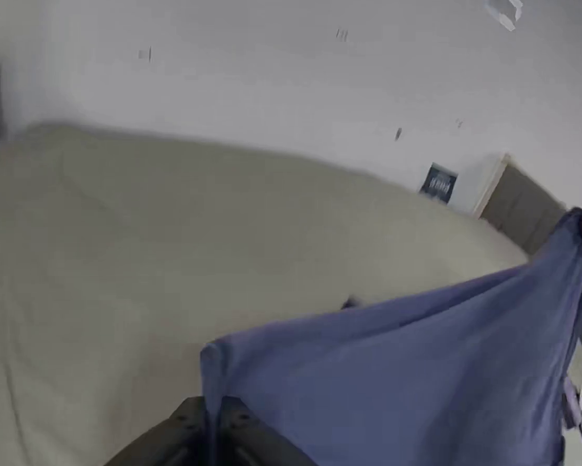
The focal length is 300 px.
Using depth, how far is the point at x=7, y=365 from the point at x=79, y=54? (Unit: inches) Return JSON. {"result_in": 41.8}
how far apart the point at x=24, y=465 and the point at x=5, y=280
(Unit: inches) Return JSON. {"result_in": 10.6}
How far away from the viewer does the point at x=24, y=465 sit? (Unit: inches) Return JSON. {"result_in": 5.2}
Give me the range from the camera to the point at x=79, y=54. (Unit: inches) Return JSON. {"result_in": 29.6}
